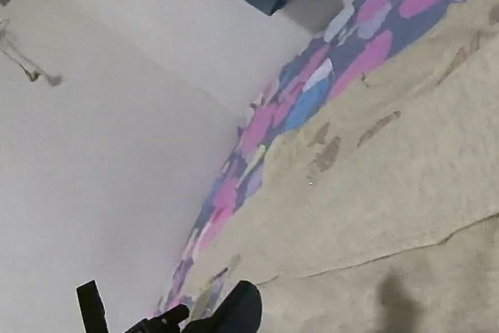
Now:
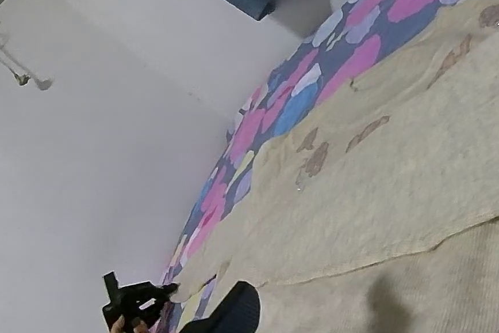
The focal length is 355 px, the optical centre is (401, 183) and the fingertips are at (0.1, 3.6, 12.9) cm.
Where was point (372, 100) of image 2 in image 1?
[383, 96]
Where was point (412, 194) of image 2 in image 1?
[422, 189]
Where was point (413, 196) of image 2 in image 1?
[423, 191]
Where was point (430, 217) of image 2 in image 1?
[439, 212]
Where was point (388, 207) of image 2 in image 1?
[399, 202]
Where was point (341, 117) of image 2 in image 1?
[353, 113]
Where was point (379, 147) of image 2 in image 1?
[389, 143]
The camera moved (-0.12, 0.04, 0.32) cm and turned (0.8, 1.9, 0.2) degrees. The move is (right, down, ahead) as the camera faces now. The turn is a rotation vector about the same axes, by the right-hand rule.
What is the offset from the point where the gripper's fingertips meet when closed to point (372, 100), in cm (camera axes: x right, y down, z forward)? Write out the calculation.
Match in image 1: (383, 96)
Lens distortion: small
Corrected for the turn = (383, 96) rotated by (-0.8, -1.9, -0.2) degrees = (371, 101)
Parallax in x = 371 - 372 = -1 px, too small to triangulate
Estimated depth ≈ 32.5 cm
Right of the camera ≈ -2.7 cm
Down from the camera ≈ -7.8 cm
Offset = (right, down, depth) - fingertips = (-2.7, -7.8, 32.5) - (0.1, 3.6, 12.9) = (-2.8, -11.4, 19.6) cm
Would closing now pinch that exact spot? no
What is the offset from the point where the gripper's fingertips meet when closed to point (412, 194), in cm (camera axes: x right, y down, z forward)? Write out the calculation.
Match in image 1: (422, 189)
Lens distortion: small
Corrected for the turn = (422, 189) rotated by (-0.8, -1.9, -0.2) degrees = (410, 194)
Parallax in x = 410 - 412 = -2 px, too small to triangulate
Estimated depth ≈ 19.4 cm
Right of the camera = (x - centre x) · depth / focal length = (412 - 401) · 19.4 / 355 = 0.6 cm
Down from the camera = (y - centre y) · depth / focal length = (194 - 183) · 19.4 / 355 = 0.6 cm
Offset = (right, down, depth) - fingertips = (0.6, 0.6, 19.4) - (0.1, 3.6, 12.9) = (0.5, -3.0, 6.5) cm
Would closing now pinch that exact spot? no
